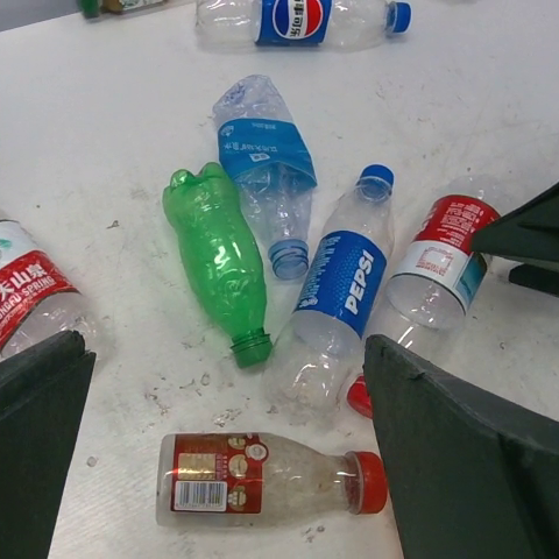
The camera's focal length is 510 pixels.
With respect to the gripper's fingertips, which is farther: the barcode sticker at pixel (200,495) or the green bottle?
Answer: the green bottle
in this photo, which way does the barcode sticker have to slide to end up at the red cap at pixel (368,486): right or left?
Answer: right
Which way in the image, up or down, should the robot move the red cap at pixel (368,486) to put it at the green bottle?
Answer: up
Would a 5 cm advance along the gripper axis move the fingertips beyond the level of the red cap at pixel (368,486)? Yes or no?
Answer: yes
